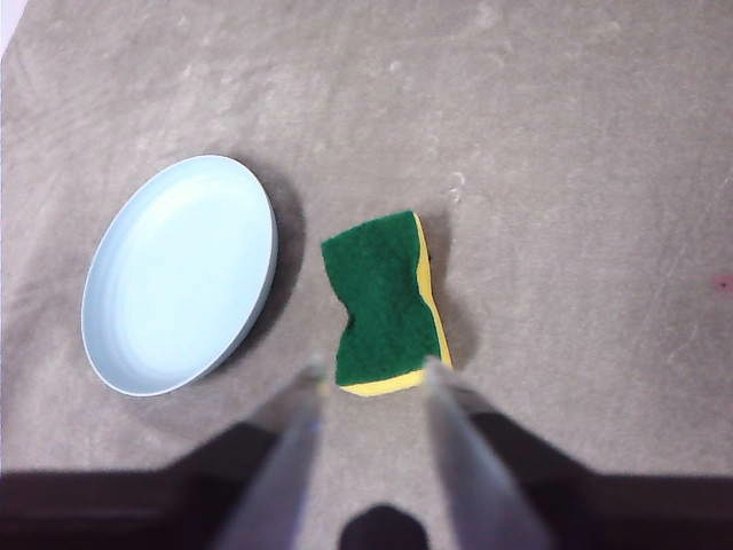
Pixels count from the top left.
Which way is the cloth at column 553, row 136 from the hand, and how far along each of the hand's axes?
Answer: Right by 11.2 cm, up by 3.5 cm, forward by 21.8 cm.
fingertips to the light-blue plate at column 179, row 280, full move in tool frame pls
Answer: Left by 16.3 cm, down by 8.9 cm, forward by 28.5 cm.
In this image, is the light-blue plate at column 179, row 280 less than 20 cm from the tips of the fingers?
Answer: No.
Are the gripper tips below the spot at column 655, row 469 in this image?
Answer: No.
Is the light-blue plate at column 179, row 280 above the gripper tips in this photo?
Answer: Yes.
